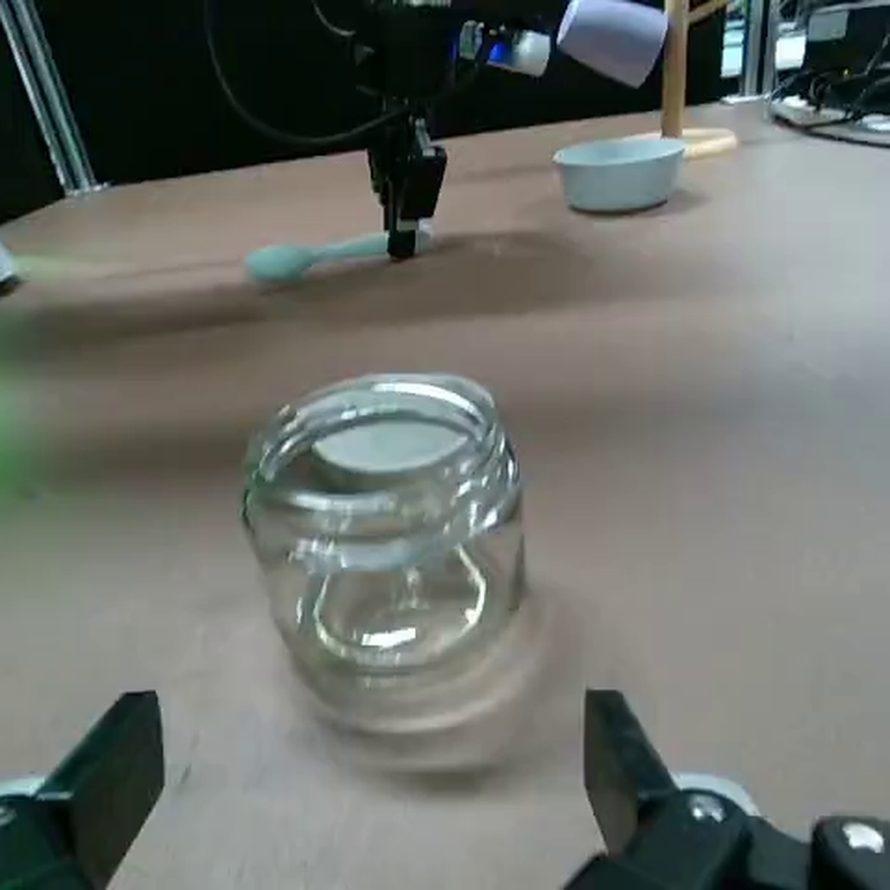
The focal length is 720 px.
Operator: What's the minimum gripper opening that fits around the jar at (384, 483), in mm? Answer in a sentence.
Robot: In reality, the jar at (384, 483) is 87 mm wide.
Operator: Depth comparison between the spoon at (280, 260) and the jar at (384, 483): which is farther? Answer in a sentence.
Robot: Between the jar at (384, 483) and the spoon at (280, 260), the one that lies farther from the camera is the spoon.
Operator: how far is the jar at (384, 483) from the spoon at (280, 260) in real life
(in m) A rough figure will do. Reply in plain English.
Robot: Straight-line distance, the spoon at (280, 260) to the jar at (384, 483): 0.48 m.
